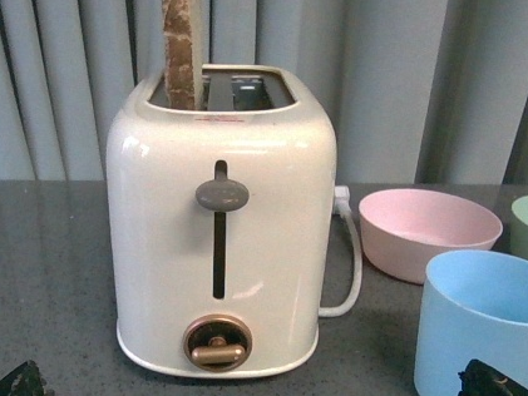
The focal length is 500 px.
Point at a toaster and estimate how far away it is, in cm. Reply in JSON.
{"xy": [220, 189], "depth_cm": 22.4}
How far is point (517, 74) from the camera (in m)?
0.543
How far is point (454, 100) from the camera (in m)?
0.596
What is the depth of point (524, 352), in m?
0.243
